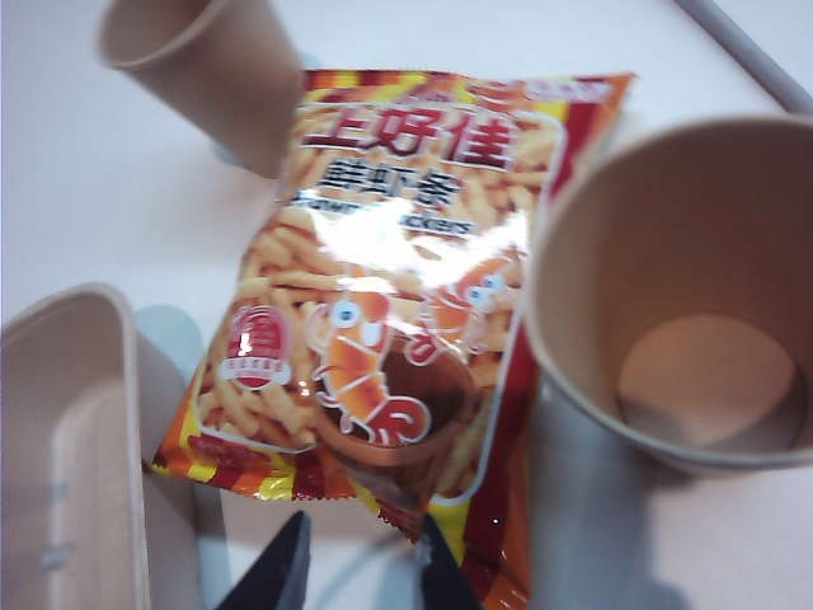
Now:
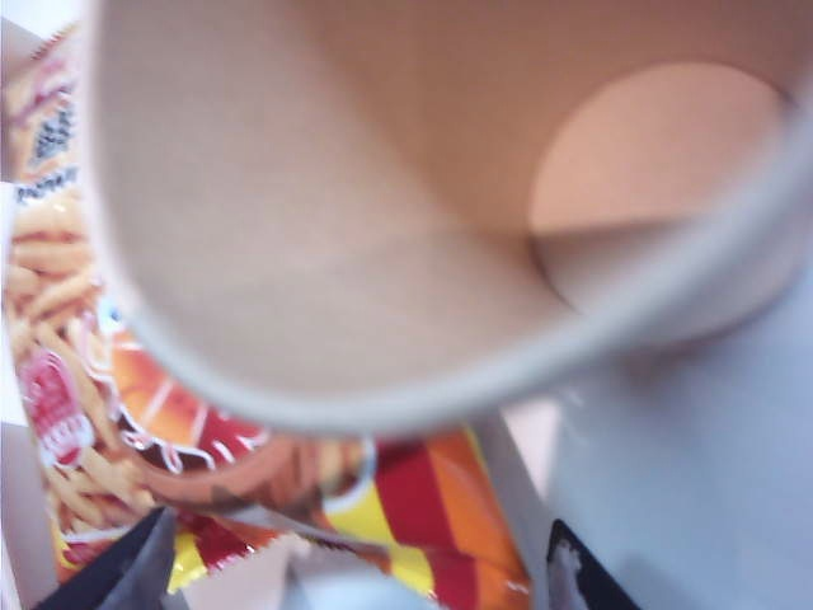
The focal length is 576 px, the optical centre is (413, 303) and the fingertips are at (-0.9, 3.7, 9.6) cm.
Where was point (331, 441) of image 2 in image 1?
[458, 463]
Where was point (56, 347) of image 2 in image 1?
[285, 310]
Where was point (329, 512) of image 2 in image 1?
[433, 503]
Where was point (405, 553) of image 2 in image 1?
[460, 547]
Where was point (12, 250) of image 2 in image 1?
[271, 226]
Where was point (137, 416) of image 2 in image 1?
[335, 386]
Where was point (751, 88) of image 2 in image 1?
[784, 364]
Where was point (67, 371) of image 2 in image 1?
[288, 331]
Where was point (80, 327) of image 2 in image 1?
[314, 309]
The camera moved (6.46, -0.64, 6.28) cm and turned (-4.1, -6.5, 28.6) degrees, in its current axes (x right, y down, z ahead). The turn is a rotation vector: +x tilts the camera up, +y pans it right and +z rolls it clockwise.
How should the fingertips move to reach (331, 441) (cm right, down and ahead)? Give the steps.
In image 1: (458, 463)
Lens distortion: small
Corrected for the turn = (458, 463) rotated by (4.1, 6.5, -28.6) degrees = (583, 367)
Disparity in x = 583 − 331 = 252 px
Pixels from centre = 583 − 413 = 170 px
Depth = (focal length × move right − pixels from centre × move ahead) ÷ disparity = (576 × 6.46 − 170 × 6.28) ÷ 252 = (3720.96 − 1067.6) ÷ 252 = 2653.36 ÷ 252 = 10.5 cm
Right of the camera = (x − centre x) × depth ÷ focal length = (331 − 413) × 10.5 ÷ 576 = -1.5 cm
Down from the camera = (y − centre y) × depth ÷ focal length = (441 − 303) × 10.5 ÷ 576 = 2.5 cm
From the fingertips = (right, down, depth) − fingertips = (-1.5, 2.5, 10.5) − (-0.9, 3.7, 9.6) = (-0.6, -1.2, 0.9) cm
Between the fingers? maybe
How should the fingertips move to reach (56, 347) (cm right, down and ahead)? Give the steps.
In image 1: (285, 310)
Lens distortion: small
Corrected for the turn = (285, 310) rotated by (4.1, 6.5, -28.6) degrees = (358, 314)
Disparity in x = 358 − 56 = 302 px
Pixels from centre = 358 − 413 = -55 px
Depth = (focal length × move right − pixels from centre × move ahead) ÷ disparity = (576 × 6.46 − (-55) × 6.28) ÷ 302 = (3720.96 − (-345.4)) ÷ 302 = 4066.36 ÷ 302 = 13.5 cm
Right of the camera = (x − centre x) × depth ÷ focal length = (56 − 413) × 13.5 ÷ 576 = -8.4 cm
Down from the camera = (y − centre y) × depth ÷ focal length = (347 − 303) × 13.5 ÷ 576 = 1.0 cm
From the fingertips = (right, down, depth) − fingertips = (-8.4, 1.0, 13.5) − (-0.9, 3.7, 9.6) = (-7.5, -2.7, 3.9) cm
Between the fingers? no
